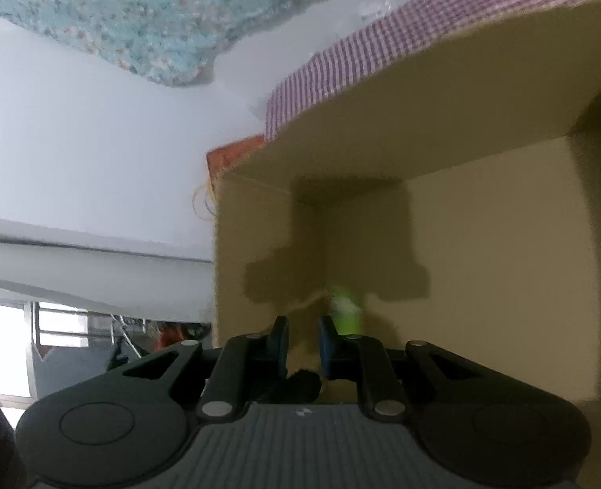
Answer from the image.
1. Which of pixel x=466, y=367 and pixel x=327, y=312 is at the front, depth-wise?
pixel x=466, y=367
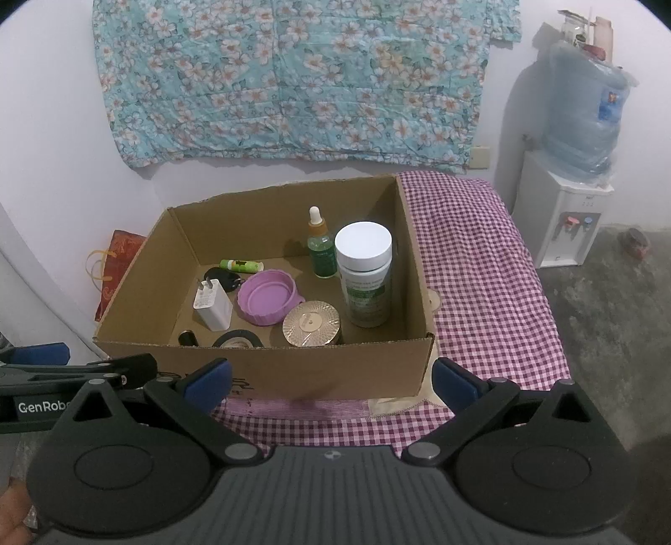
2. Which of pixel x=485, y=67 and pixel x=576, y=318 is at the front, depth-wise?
pixel x=485, y=67
